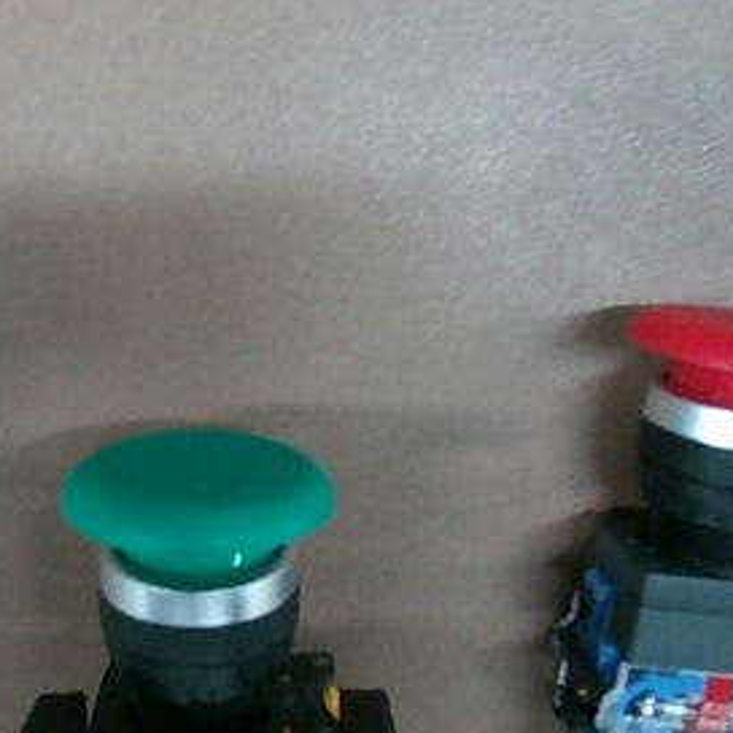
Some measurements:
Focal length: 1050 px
Query: How wide is the green-capped button, so I know how far to open the claw? Tell me briefly.
Result: Roughly 36 millimetres.
Query: How far back from the lens is the green-capped button? Tell me briefly.
Result: Somewhere near 138 millimetres.
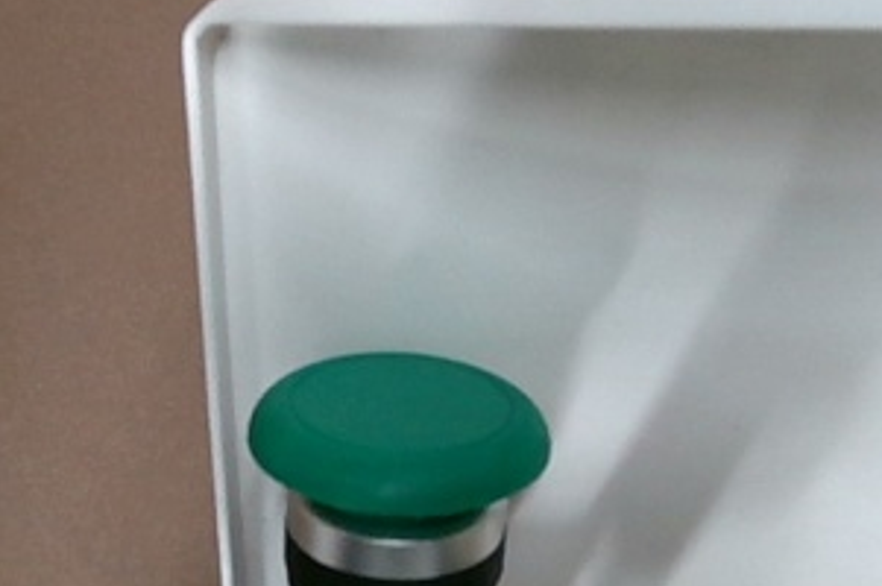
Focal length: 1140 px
Query: How wide is the green button, so I know how far to open the claw? Tell me briefly.
Result: Roughly 36 millimetres.
Query: How far back from the lens is the green button? Tell me briefly.
Result: Somewhere near 135 millimetres.
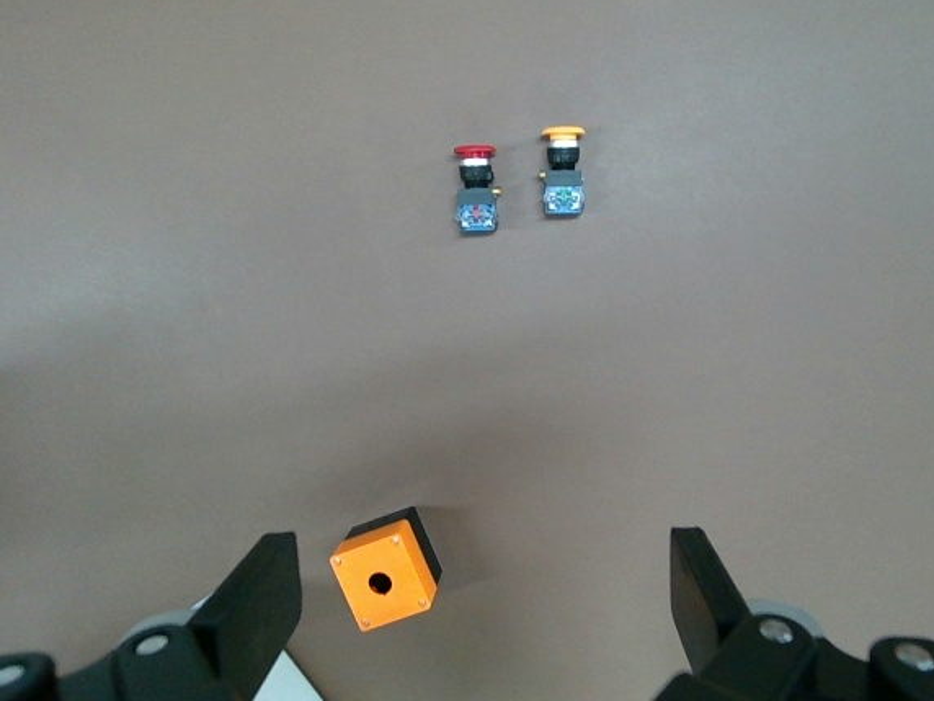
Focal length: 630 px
Query: How wide is the orange box, so I know how far to open the claw? Tell me briefly.
Result: Roughly 88 millimetres.
Query: How far back from the lens is the orange box? Tell me briefly.
Result: Somewhere near 573 millimetres.
